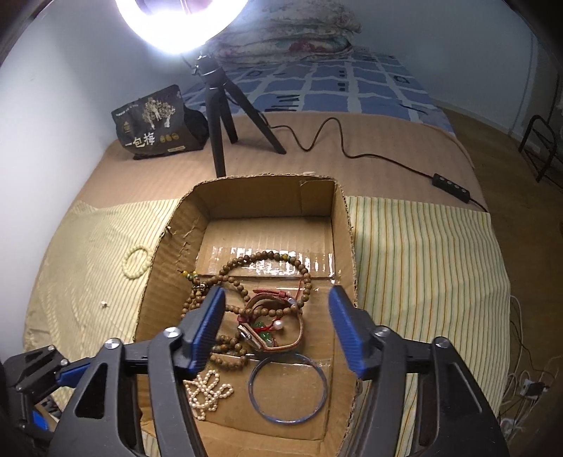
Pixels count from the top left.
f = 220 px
The camera sees point <212, 237> at a depth of 10.0 inches.
The camera sees point <216, 128> at a depth of 10.4 inches.
The camera sees point <432, 205> at a depth of 9.1 inches.
The camera sees point <387, 169> at a depth of 11.1 inches.
The camera sees point <231, 102> at a depth of 20.8 inches.
The camera sees point <238, 319> at a depth of 6.9 inches.
The distance between the lens and point <393, 342> is 2.6 inches.
The real-world distance between point <393, 342> and point <387, 169> is approximately 11.1 inches.
